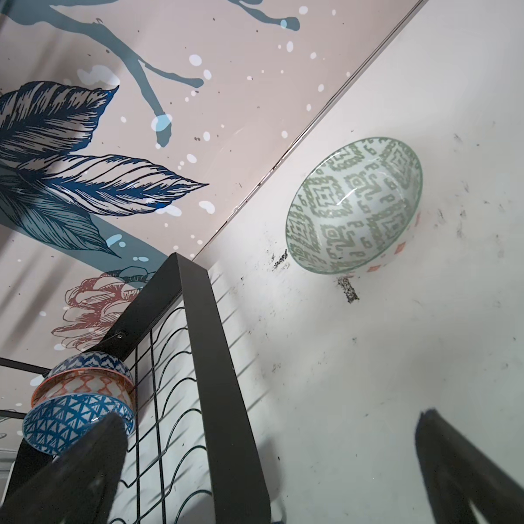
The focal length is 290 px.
Suppose a toy car drives from the blue geometric bowl seen at (61, 419) straight to the photo's right side. Does it have to cross the middle of the photo? yes
Suppose the lens faces south horizontally: is the blue geometric bowl seen at (61, 419) more to the west or east of the image centre? east
